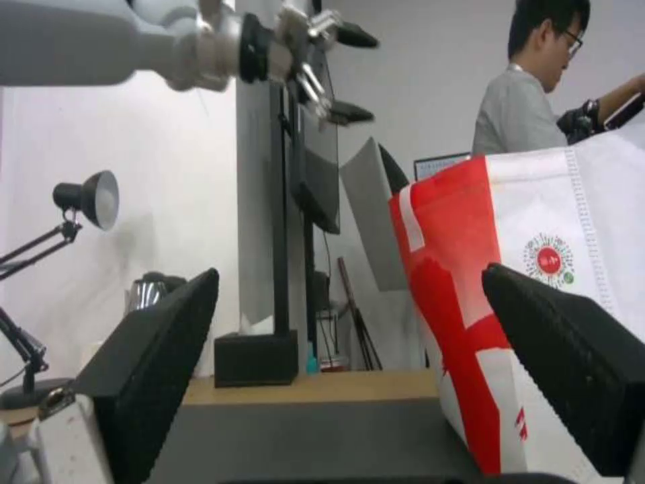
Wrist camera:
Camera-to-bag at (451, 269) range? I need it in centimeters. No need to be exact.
37 centimetres
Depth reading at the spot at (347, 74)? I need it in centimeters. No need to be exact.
350 centimetres
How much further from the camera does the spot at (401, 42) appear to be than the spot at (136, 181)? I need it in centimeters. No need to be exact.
232 centimetres
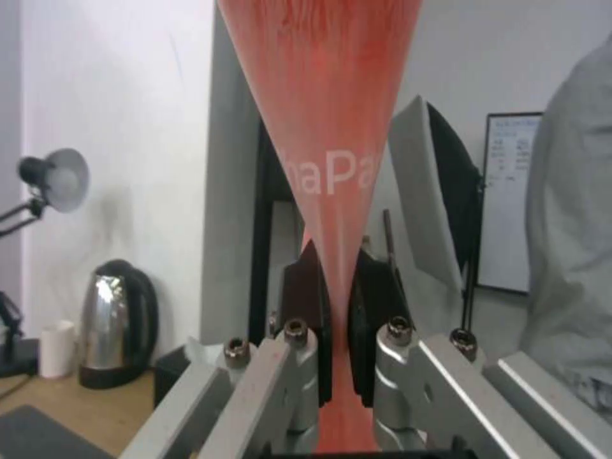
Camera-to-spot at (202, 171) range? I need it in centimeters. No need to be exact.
81 centimetres
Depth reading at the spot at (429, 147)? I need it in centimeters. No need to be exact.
137 centimetres
